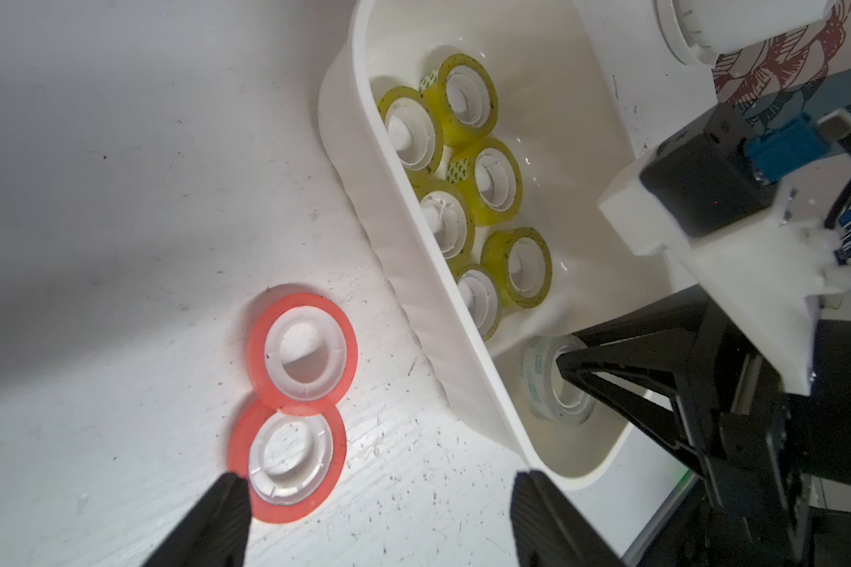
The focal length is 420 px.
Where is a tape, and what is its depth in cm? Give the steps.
Pixel: (289, 493)
Edges: (228, 458), (342, 468)
Apparent size = sqrt((342 - 228)^2 + (468 - 458)^2) = 114 px
Physical size: about 5.2 cm
Distance = focal length * physical size / apparent size = 420 * 5.2 / 114 = 19.2 cm
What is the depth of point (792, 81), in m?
0.49
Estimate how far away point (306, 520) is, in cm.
19.5
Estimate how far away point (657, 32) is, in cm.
42.1
